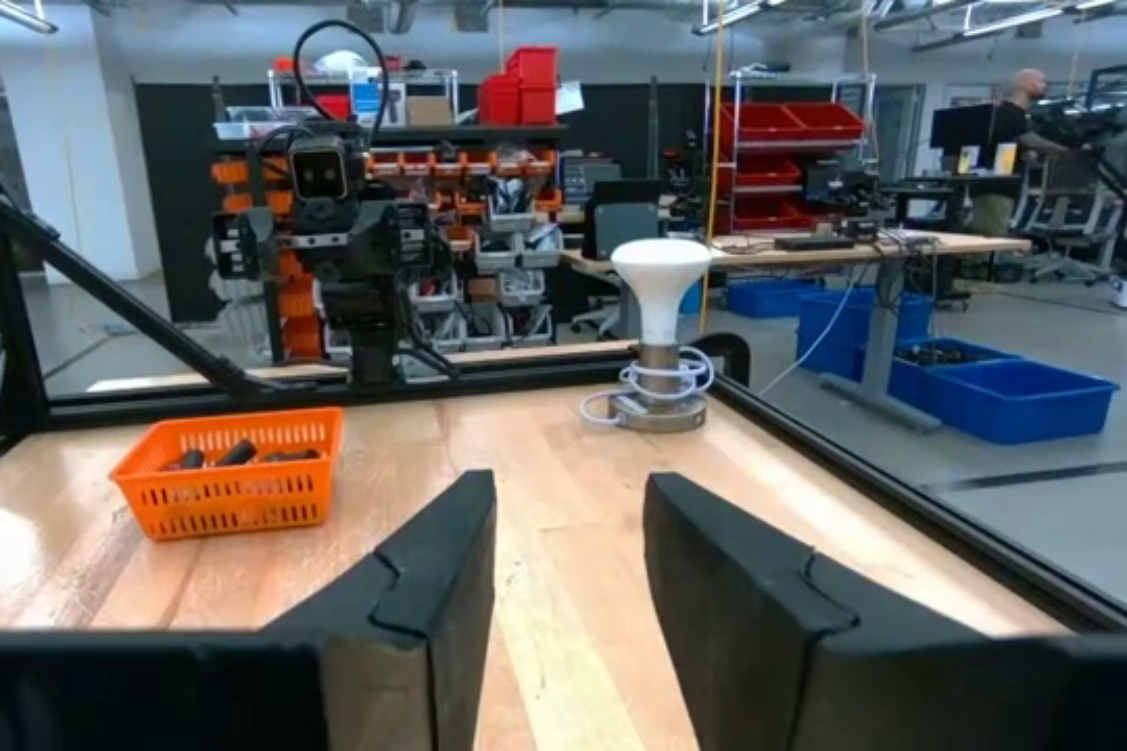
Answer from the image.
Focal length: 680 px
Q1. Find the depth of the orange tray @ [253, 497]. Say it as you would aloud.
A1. Forty-seven centimetres.

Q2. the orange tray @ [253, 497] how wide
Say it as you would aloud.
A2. Fourteen centimetres.

